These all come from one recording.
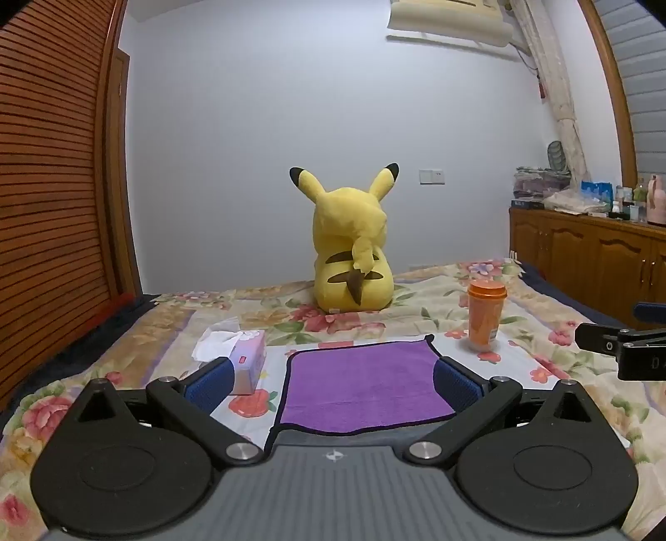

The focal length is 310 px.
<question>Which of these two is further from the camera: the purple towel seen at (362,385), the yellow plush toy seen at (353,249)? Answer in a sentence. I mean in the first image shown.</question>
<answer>Of the purple towel seen at (362,385) and the yellow plush toy seen at (353,249), the one with the larger depth is the yellow plush toy.</answer>
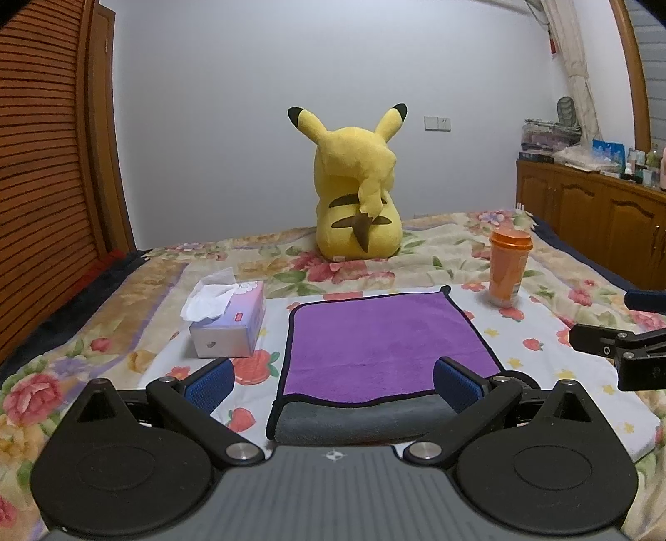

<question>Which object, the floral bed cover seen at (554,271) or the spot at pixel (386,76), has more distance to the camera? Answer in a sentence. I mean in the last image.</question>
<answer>Of the floral bed cover seen at (554,271) and the spot at pixel (386,76), the one with the larger depth is the spot at pixel (386,76).</answer>
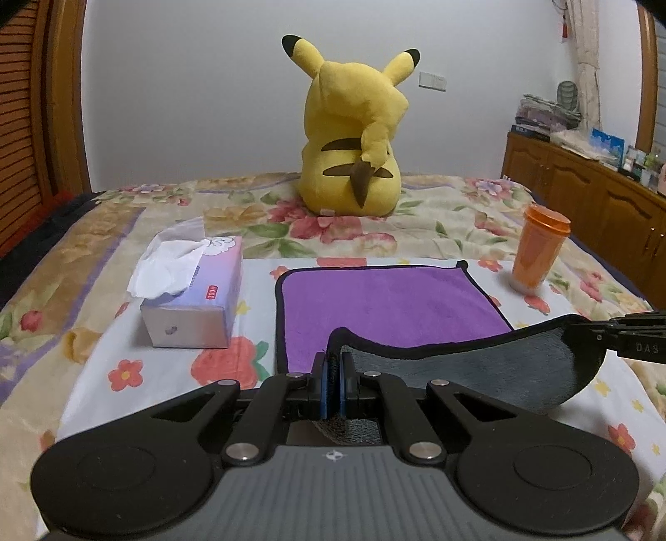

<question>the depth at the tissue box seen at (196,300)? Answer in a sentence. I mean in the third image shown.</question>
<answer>The distance between the lens and the tissue box seen at (196,300) is 0.3 m.</answer>
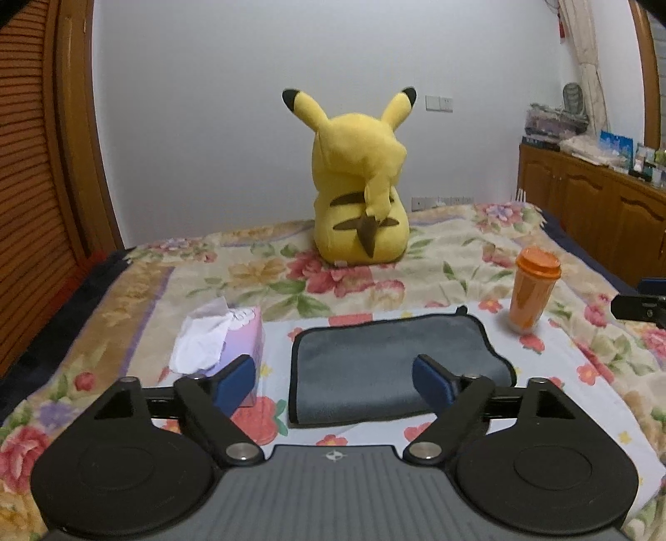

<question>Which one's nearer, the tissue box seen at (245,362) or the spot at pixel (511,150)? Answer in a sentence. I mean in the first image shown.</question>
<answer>Of the tissue box seen at (245,362) and the spot at pixel (511,150), the shallower in depth is the tissue box seen at (245,362).</answer>
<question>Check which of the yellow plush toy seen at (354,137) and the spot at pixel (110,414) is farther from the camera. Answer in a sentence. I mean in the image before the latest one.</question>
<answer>Between the yellow plush toy seen at (354,137) and the spot at pixel (110,414), the one lying at greater depth is the yellow plush toy seen at (354,137).</answer>
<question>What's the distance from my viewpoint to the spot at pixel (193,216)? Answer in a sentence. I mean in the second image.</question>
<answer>The distance between the lens and the spot at pixel (193,216) is 1.7 m.</answer>
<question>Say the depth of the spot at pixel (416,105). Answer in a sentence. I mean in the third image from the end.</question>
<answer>The picture puts the spot at pixel (416,105) at a depth of 1.6 m.</answer>
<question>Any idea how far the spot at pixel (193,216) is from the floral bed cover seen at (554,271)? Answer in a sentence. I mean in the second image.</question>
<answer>The segment joining the spot at pixel (193,216) and the floral bed cover seen at (554,271) has a length of 1.8 m.</answer>
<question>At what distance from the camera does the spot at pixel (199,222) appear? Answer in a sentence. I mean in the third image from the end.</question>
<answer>From the look of it, the spot at pixel (199,222) is 1.7 m from the camera.</answer>
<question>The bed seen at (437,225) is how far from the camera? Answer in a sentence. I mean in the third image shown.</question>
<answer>From the look of it, the bed seen at (437,225) is 0.7 m from the camera.</answer>
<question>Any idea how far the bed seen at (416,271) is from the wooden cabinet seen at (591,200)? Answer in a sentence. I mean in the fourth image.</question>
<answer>The estimated distance from the wooden cabinet seen at (591,200) to the bed seen at (416,271) is 1.2 m.</answer>
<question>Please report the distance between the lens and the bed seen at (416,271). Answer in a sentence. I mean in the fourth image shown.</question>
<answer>Relative to the camera, the bed seen at (416,271) sits at a depth of 0.7 m.</answer>
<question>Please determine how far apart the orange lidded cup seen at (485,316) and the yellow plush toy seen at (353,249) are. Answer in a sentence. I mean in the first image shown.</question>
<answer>The direct distance between the orange lidded cup seen at (485,316) and the yellow plush toy seen at (353,249) works out to 0.4 m.</answer>
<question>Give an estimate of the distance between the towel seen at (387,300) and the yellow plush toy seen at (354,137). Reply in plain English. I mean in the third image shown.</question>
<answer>Straight-line distance, the towel seen at (387,300) to the yellow plush toy seen at (354,137): 0.4 m.</answer>
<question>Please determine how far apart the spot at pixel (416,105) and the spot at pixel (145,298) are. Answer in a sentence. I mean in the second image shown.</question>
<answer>As the crow flies, the spot at pixel (416,105) to the spot at pixel (145,298) is 1.7 m.</answer>
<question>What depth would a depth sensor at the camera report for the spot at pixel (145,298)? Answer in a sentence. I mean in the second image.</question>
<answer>The camera is separated from the spot at pixel (145,298) by 0.6 m.</answer>
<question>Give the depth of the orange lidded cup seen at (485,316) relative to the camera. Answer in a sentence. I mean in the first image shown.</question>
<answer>The distance from the camera to the orange lidded cup seen at (485,316) is 0.6 m.</answer>
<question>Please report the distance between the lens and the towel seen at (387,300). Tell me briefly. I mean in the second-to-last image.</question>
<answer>The depth of the towel seen at (387,300) is 0.4 m.</answer>
